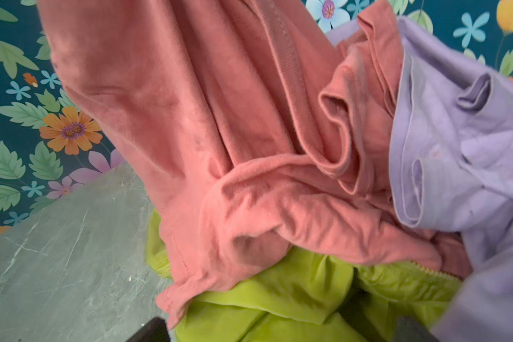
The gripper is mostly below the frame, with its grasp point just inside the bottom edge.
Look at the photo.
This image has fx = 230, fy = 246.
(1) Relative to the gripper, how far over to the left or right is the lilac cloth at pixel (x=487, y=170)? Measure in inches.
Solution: right 5.6
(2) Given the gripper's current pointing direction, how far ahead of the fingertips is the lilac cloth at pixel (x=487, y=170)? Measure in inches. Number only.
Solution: 3.3
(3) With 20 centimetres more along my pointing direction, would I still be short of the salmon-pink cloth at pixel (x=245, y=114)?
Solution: No.
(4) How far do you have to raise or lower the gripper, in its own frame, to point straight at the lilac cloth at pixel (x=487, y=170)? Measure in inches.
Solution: up 1.2
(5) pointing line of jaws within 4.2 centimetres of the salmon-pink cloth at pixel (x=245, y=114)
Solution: No.
